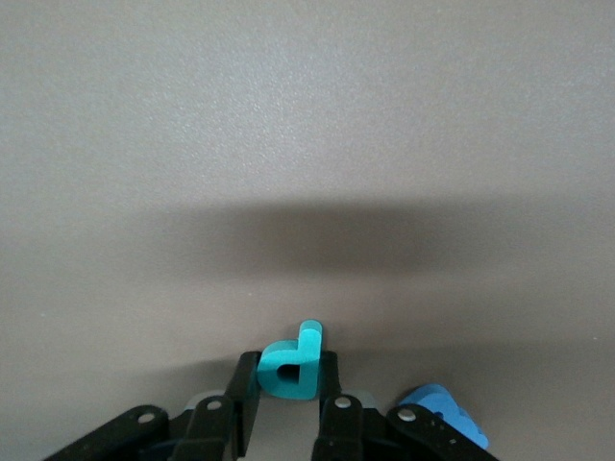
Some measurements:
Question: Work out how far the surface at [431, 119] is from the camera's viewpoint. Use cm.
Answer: It's about 14 cm away.

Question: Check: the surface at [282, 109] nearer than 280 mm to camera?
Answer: Yes

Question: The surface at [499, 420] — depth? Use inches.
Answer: I'd estimate 6 in.

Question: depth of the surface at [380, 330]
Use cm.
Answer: Looks like 15 cm.

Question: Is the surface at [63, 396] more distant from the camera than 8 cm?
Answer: Yes

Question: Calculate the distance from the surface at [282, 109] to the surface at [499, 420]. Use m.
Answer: They're about 0.16 m apart.

